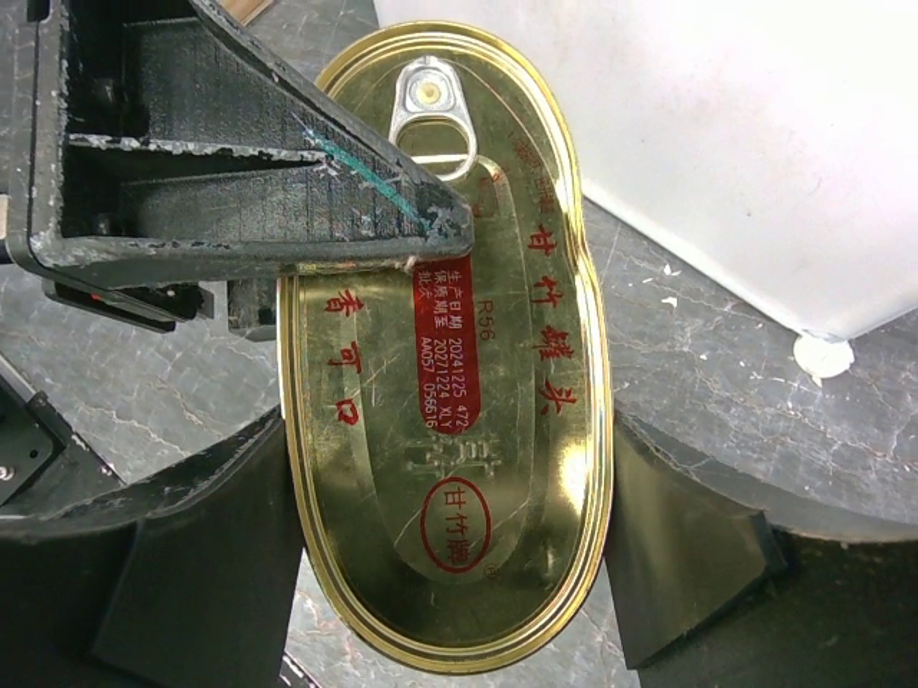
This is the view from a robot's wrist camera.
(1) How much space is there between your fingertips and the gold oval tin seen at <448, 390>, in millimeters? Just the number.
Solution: 25
